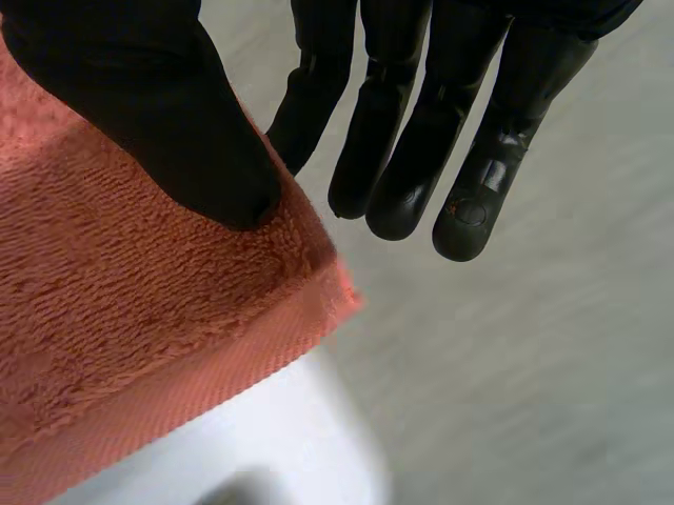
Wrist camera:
closer to viewer the spot at 673,113 vs the spot at 391,305 = spot at 673,113
closer to viewer the spot at 513,484 vs the spot at 592,105 = spot at 592,105
the spot at 673,113 ↔ the spot at 391,305 distance (inches) = 15.4
the spot at 352,485 distance from viewpoint (inches) = 17.3
distance from camera to the spot at 303,361 (inches) = 19.1
